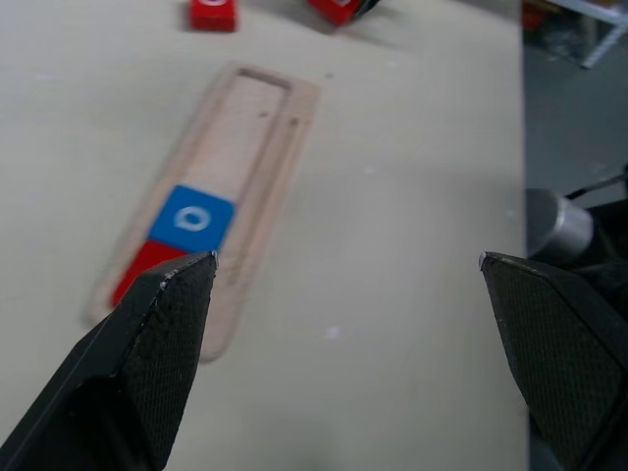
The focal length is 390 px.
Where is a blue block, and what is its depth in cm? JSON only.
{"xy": [192, 221], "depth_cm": 17.5}
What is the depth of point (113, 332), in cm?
6.3
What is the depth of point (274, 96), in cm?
22.3
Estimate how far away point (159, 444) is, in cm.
6.8
